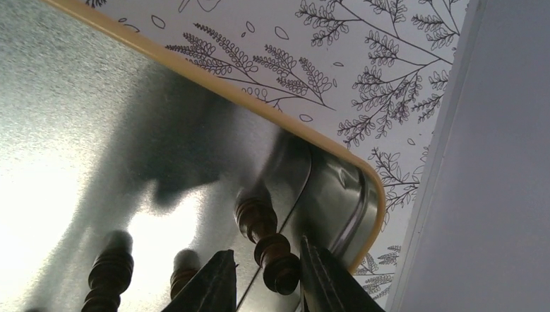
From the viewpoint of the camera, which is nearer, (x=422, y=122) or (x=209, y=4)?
(x=209, y=4)

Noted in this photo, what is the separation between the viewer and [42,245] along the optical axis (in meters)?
0.112

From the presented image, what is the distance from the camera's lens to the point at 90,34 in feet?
0.322

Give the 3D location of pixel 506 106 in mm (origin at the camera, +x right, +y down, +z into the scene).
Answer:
(127, -27, 168)

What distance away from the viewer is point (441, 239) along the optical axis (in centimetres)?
21.2

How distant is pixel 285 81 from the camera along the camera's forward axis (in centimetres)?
12.9

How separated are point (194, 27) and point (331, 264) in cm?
9.5

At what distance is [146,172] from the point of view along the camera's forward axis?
0.116 metres

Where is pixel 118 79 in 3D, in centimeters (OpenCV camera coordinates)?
(-5.5, -2.7, 10.4)

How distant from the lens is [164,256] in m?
0.128

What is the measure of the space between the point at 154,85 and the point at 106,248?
0.069 metres

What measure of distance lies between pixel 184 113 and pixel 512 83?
0.563 ft

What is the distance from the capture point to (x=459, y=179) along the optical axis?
0.196 m

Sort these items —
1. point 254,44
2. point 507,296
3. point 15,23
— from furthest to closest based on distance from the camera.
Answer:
point 507,296
point 254,44
point 15,23

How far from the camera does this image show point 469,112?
0.182 metres

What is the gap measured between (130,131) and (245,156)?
0.045 metres

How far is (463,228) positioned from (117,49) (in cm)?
21.5

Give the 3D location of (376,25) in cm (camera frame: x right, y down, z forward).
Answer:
(4.5, -5.8, 13.5)

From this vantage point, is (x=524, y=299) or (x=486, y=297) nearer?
(x=524, y=299)

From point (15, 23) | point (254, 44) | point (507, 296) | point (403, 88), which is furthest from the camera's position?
point (507, 296)

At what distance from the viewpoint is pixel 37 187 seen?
0.106 metres

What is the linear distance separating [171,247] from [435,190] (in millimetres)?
179

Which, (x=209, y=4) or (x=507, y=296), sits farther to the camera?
(x=507, y=296)
